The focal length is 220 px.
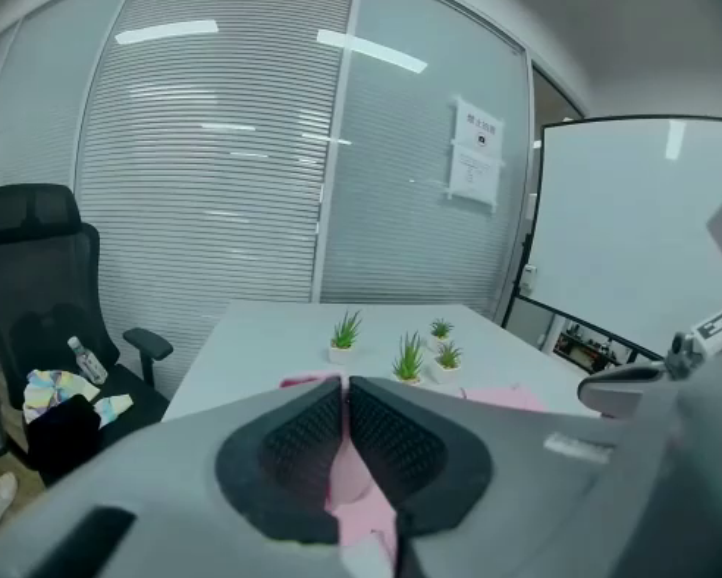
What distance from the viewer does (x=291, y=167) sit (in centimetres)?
69.7

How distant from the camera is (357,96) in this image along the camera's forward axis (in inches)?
26.55

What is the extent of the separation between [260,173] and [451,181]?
2.612 ft

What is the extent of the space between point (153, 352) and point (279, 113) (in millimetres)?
912

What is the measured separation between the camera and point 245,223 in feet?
2.33

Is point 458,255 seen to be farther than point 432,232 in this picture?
Yes

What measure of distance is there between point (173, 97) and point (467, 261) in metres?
1.47

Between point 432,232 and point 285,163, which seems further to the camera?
point 432,232

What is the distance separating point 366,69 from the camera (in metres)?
0.64

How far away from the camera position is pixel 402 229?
0.91m

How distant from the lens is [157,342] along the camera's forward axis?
0.55m

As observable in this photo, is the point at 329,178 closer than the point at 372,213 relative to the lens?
Yes

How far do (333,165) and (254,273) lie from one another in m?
0.51

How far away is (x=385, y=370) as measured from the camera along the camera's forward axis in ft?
1.65

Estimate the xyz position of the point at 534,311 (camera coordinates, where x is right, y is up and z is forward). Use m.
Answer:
(1.389, -0.199, 1.555)

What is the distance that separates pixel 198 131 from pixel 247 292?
24.99 inches

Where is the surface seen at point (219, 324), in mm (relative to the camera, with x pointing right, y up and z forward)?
(-395, -107, 548)

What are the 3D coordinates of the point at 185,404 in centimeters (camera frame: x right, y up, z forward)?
(-29.2, -20.4, 29.1)

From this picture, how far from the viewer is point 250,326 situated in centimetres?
57.7

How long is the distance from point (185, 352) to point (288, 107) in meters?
1.08

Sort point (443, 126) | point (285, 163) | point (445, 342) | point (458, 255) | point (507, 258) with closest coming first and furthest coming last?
point (445, 342)
point (285, 163)
point (443, 126)
point (458, 255)
point (507, 258)

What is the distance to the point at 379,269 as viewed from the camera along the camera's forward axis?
939 mm

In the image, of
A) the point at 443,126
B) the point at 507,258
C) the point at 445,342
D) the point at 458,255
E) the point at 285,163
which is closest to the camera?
the point at 445,342
